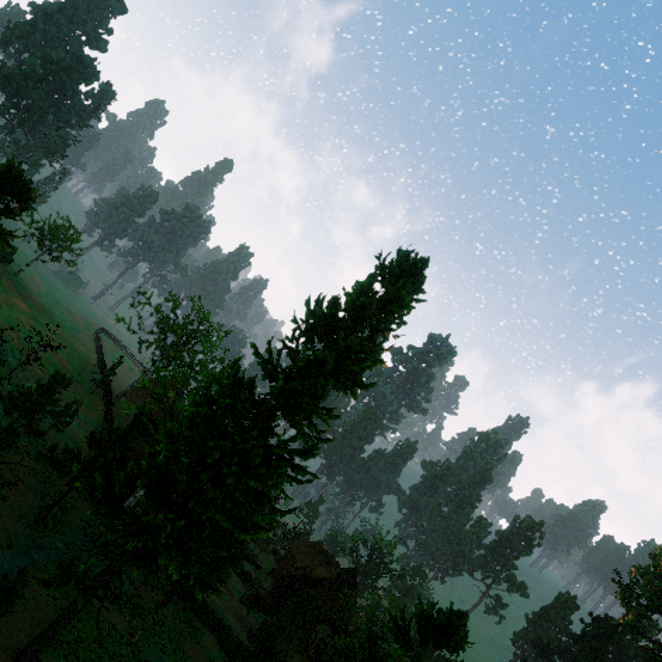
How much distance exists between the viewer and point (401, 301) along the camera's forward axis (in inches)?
808

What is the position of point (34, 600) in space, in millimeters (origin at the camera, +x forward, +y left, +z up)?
(19772, 14400, -13114)

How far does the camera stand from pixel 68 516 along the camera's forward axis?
2650 cm

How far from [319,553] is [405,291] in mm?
48419

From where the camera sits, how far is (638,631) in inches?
2144

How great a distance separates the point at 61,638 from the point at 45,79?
271 feet

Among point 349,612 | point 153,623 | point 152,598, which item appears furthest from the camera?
point 349,612

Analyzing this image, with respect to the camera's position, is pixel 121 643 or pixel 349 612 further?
pixel 349 612

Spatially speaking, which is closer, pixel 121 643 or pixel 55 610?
pixel 55 610

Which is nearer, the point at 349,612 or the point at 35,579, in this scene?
the point at 35,579

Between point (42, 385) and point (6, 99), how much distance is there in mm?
66559

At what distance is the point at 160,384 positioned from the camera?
92.1ft

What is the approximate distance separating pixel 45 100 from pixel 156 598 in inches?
3133

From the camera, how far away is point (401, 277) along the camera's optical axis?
20899mm

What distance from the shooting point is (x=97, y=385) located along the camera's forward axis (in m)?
49.0

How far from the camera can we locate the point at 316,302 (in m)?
20.7

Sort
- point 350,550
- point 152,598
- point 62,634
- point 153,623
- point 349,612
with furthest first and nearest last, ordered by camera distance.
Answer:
point 350,550
point 349,612
point 152,598
point 153,623
point 62,634

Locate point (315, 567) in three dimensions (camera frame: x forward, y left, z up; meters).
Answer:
(53.23, 2.11, -28.88)

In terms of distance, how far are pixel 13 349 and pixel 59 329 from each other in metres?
19.6

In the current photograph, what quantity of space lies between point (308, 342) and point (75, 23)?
91.0 m

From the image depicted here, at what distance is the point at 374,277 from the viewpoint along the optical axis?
20.4 meters

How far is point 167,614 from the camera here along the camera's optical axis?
27336 mm

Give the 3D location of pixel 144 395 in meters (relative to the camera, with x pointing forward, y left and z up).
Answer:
(68.84, 30.16, -10.54)
